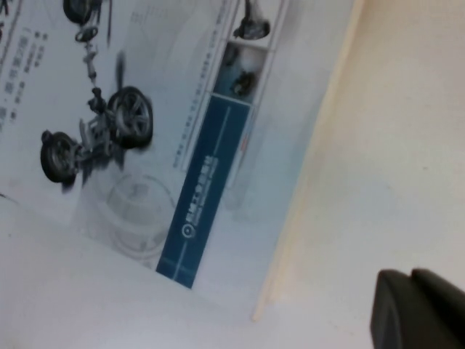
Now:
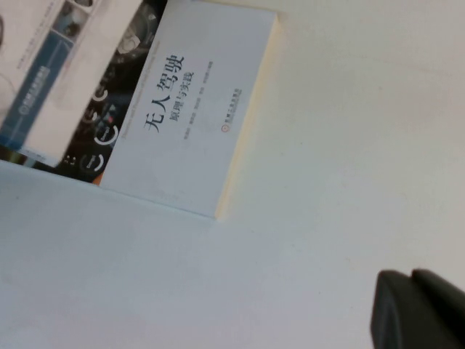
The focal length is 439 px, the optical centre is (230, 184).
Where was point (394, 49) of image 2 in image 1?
out of view
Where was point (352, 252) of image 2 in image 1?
out of view
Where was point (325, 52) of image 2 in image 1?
out of view
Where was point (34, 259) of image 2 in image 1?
out of view
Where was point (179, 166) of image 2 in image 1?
[274, 244]
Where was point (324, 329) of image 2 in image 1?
out of view
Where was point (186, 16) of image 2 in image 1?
out of view
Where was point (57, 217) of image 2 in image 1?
[99, 303]
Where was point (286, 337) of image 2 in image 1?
out of view
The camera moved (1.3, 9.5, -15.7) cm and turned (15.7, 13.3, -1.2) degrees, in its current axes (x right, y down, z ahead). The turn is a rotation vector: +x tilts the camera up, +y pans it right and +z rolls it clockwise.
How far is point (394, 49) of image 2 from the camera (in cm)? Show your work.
Same point in image 1: out of view, so can't triangulate
Depth by eye ≈ 35.9 cm
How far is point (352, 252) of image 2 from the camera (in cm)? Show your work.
Same point in image 1: out of view, so can't triangulate
Depth by eye ≈ 31.6 cm
